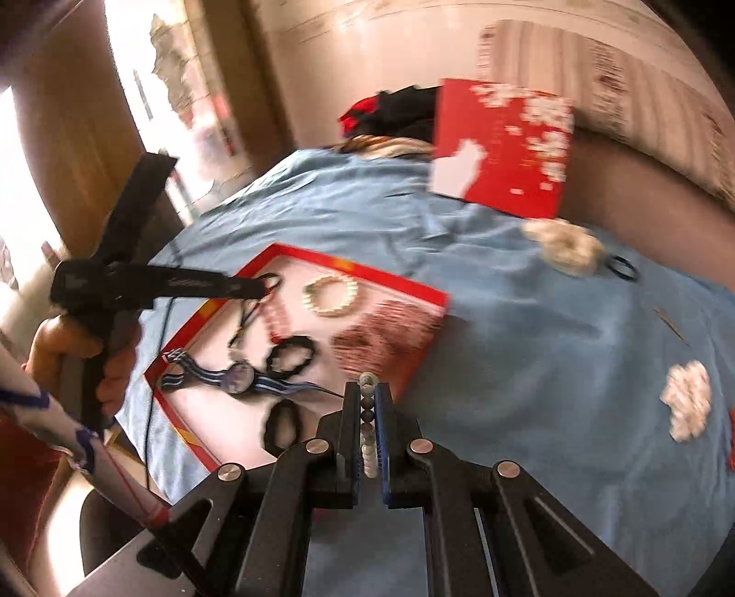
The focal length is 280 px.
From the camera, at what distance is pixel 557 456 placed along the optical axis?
17.1 centimetres

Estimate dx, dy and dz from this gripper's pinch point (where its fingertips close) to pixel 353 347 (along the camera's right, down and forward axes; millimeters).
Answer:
(-10, -9, 117)

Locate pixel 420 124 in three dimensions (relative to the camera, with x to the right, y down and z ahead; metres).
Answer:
(0.140, -0.473, 0.569)

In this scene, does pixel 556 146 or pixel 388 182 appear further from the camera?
pixel 388 182

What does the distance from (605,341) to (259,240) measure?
51.9 centimetres

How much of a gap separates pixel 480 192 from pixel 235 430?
19.23 inches

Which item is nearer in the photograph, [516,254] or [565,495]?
[565,495]

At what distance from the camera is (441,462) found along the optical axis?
0.217ft

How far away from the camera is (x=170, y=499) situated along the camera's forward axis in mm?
184

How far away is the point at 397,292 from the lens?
1.013 ft

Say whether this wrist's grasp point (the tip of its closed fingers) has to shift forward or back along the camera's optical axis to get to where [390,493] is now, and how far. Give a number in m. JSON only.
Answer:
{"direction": "back", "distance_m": 0.069}

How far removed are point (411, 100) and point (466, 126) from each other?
0.328m

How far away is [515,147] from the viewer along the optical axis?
0.346m

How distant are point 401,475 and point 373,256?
32.5cm

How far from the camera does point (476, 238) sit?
37.2 cm

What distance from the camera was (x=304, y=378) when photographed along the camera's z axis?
10.09 inches

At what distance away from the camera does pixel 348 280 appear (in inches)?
13.12

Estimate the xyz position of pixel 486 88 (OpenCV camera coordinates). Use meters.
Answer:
(0.204, -0.377, 0.319)

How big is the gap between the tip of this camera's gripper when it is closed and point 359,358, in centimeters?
10.6

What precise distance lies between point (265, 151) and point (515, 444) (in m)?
1.228

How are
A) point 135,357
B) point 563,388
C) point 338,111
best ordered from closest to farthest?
point 135,357, point 563,388, point 338,111

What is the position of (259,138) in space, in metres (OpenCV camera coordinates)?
(-0.420, -0.716, 0.919)

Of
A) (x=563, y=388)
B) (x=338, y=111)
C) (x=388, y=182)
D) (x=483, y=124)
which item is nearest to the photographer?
(x=563, y=388)

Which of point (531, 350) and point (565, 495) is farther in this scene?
point (531, 350)

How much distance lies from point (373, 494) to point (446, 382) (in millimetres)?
115

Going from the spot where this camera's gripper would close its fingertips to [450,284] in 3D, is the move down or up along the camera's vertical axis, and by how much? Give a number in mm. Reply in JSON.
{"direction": "up", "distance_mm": 73}

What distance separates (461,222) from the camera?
40.0cm
